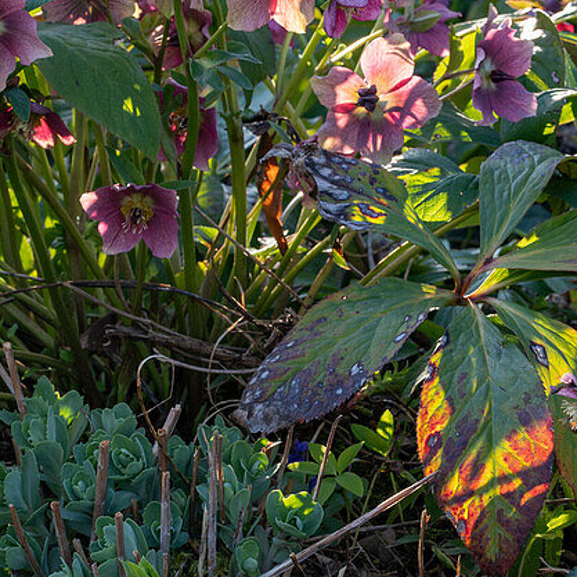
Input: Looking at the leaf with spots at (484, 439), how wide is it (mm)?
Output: 67
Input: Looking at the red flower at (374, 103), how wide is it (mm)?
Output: 65
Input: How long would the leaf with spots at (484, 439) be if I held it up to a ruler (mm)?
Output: 133
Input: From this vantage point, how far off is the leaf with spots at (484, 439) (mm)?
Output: 936
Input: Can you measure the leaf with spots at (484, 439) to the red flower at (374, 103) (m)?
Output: 0.199
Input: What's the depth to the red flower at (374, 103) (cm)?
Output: 102.7
